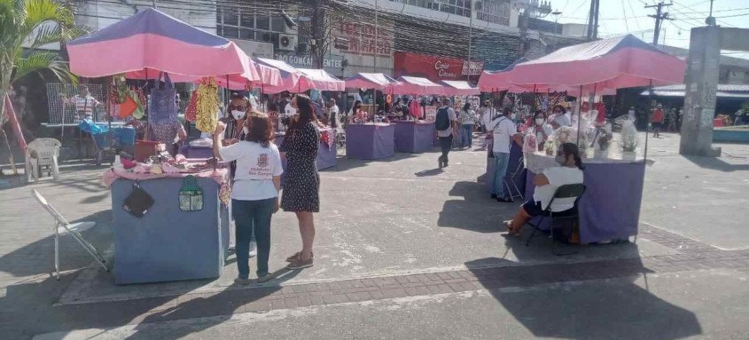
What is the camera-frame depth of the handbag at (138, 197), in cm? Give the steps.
Edges: (127, 194), (148, 211)
True span across the line of sight ≈ 24.3 cm
Span in the image = √((148 − 127)² + (211 − 194)²) = 27 px
Focal length ≈ 530 px
Distance from the camera = focal length × true span / span in the image = 530 × 24.3 / 27 = 477.0 cm
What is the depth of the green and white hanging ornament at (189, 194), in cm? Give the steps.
Edges: (190, 175), (190, 211)
True span across the line of sight ≈ 33.6 cm
Span in the image = 211 − 175 = 36 px
Distance from the camera = focal length × true span / span in the image = 530 × 33.6 / 36 = 494.7 cm
